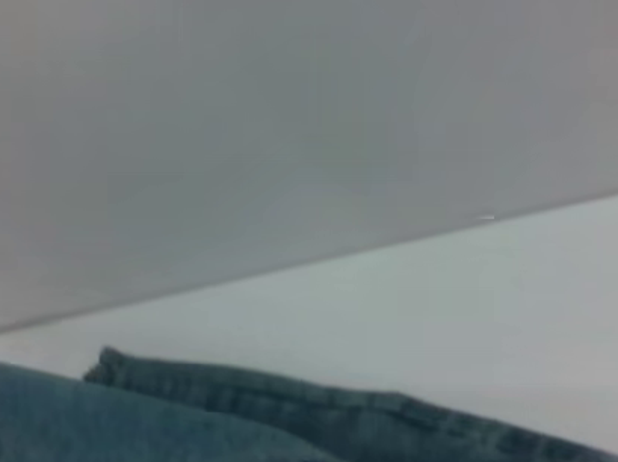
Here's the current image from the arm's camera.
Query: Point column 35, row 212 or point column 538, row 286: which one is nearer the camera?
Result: point column 538, row 286
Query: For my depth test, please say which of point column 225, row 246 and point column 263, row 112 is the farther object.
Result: point column 225, row 246
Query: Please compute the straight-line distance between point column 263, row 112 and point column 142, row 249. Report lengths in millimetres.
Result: about 177 mm
